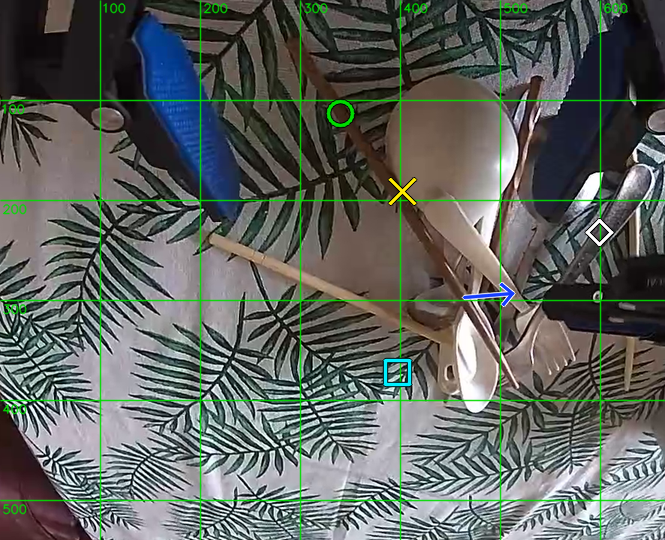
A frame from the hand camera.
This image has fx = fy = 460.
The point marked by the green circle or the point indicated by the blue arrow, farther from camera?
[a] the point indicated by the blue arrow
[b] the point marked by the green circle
[a] the point indicated by the blue arrow
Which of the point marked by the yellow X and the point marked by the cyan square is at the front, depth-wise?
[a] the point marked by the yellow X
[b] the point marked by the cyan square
[a] the point marked by the yellow X
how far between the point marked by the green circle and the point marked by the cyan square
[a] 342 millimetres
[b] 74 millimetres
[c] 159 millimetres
[c] 159 millimetres
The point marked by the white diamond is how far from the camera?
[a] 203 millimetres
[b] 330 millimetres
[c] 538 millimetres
[a] 203 millimetres
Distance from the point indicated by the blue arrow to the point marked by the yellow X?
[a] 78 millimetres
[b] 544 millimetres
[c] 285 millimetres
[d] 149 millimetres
[a] 78 millimetres
